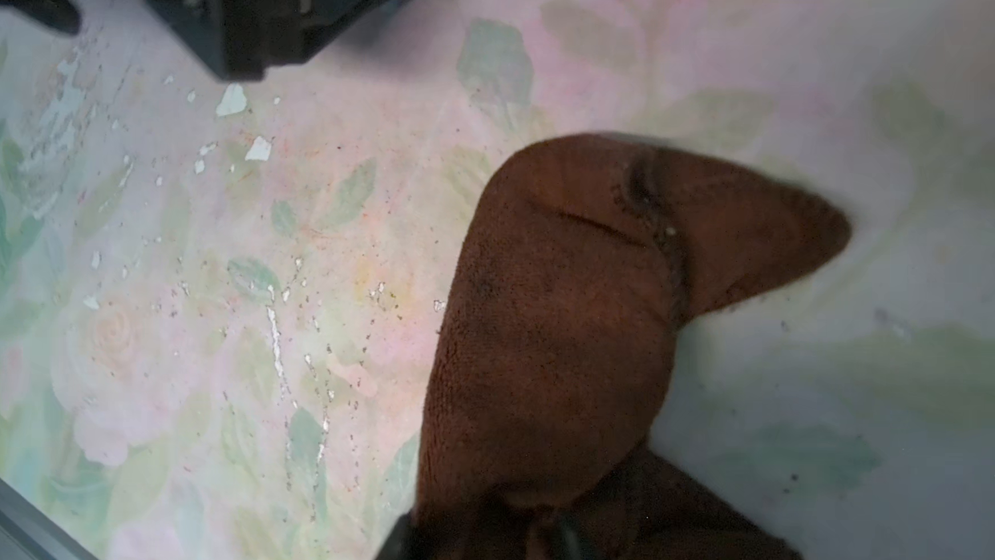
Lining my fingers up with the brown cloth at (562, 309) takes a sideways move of 2.8 centimeters to the right.
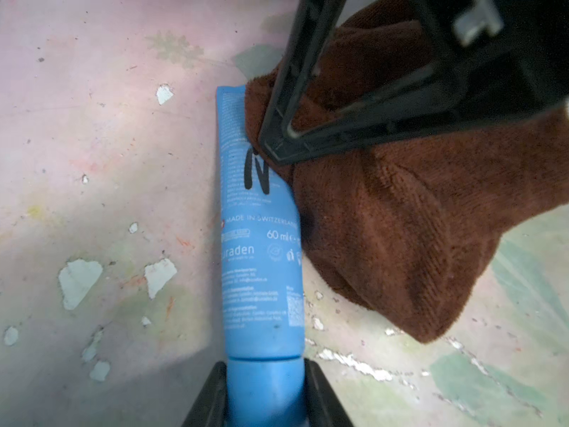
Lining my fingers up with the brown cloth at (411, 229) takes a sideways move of 4.9 centimeters to the right.
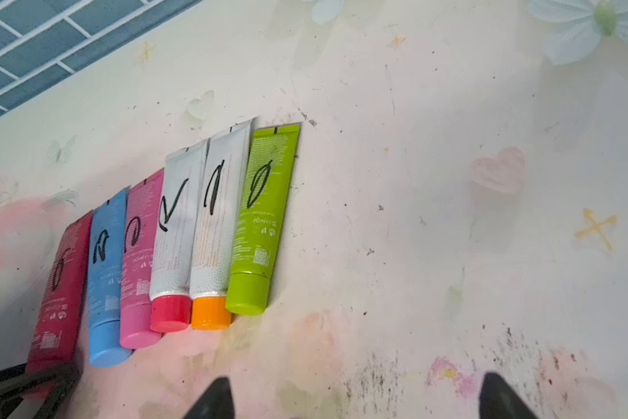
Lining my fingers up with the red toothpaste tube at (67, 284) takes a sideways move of 25.3 centimeters to the left.
